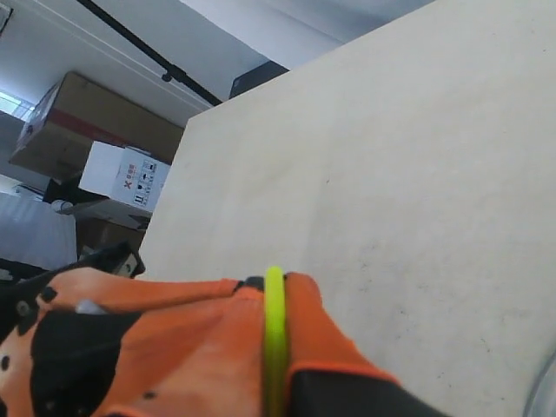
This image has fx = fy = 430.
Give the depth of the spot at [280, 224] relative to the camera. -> 0.521 meters
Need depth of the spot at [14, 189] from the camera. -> 2.039 meters
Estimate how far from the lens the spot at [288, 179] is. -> 0.545 meters
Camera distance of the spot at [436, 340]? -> 0.330 meters
